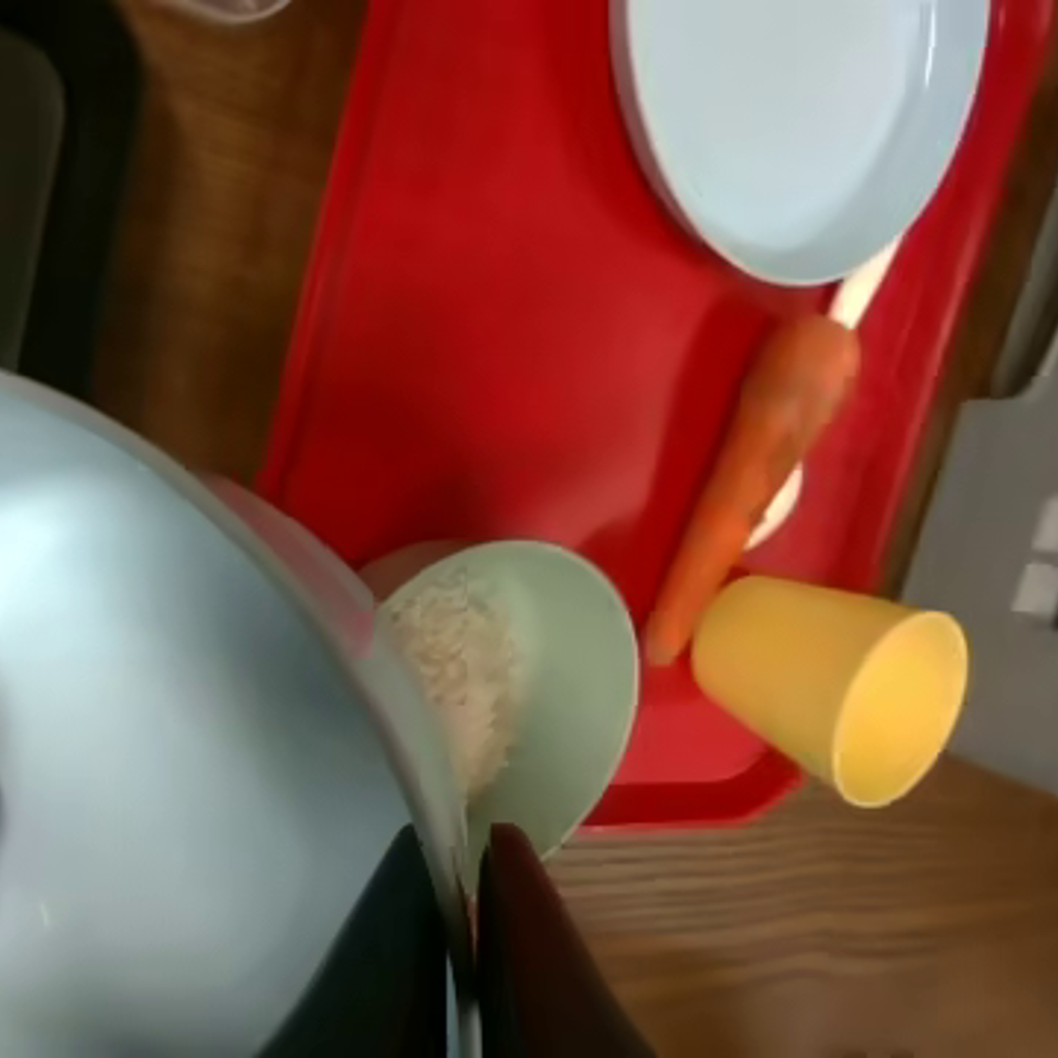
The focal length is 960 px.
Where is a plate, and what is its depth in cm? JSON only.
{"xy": [797, 98], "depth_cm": 35.1}
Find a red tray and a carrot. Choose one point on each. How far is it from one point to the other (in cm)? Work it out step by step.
Red tray: at (530, 333), depth: about 31.9 cm
Carrot: at (803, 368), depth: about 34.6 cm
Offset in the image plane: about 10.1 cm
Depth offset = 34.6 - 31.9 = 2.7 cm
Total distance = sqrt(offset in the image plane^2 + depth offset^2) = sqrt(10.1^2 + 2.7^2) = 10.5 cm
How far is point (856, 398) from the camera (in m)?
0.42
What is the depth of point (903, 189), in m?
0.38
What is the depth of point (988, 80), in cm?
40.6
